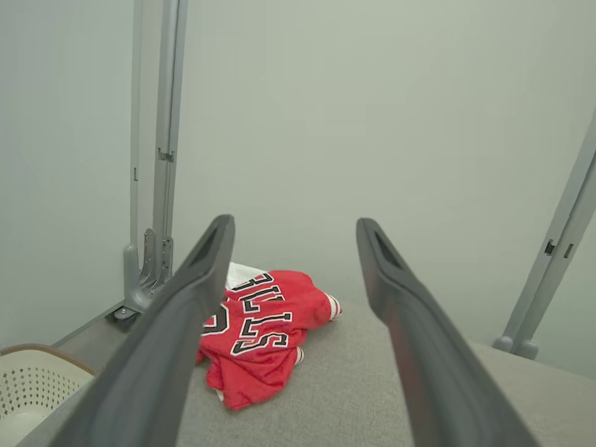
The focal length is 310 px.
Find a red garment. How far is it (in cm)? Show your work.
Location: (275, 306)
Edges: (216, 389), (304, 274)
Apparent size = sqrt((304 - 216)^2 + (389 - 274)^2) = 145 px
Physical size ≈ 18.1 cm
Distance from the camera = focal length * physical size / apparent size = 310 * 18.1 / 145 = 38.7 cm
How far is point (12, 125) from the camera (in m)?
0.49
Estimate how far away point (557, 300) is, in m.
0.64
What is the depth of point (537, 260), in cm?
63.2
